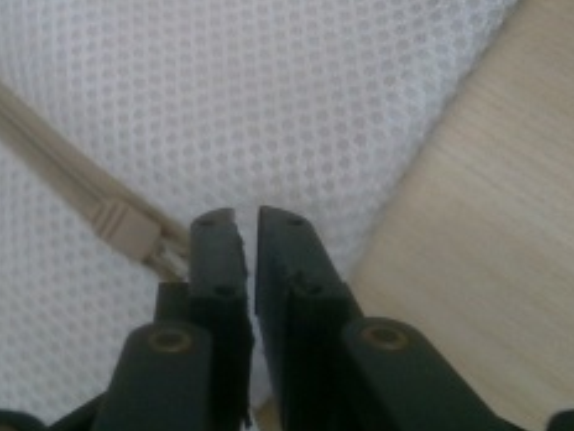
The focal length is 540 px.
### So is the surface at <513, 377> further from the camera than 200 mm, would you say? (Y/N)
N.

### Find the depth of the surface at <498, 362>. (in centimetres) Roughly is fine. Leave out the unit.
13

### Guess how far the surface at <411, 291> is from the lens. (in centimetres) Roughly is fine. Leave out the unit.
13

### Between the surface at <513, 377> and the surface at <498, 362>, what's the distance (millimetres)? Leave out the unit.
4

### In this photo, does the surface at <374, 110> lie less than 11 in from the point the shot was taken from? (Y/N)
Y.

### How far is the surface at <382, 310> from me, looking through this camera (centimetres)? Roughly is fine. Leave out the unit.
13

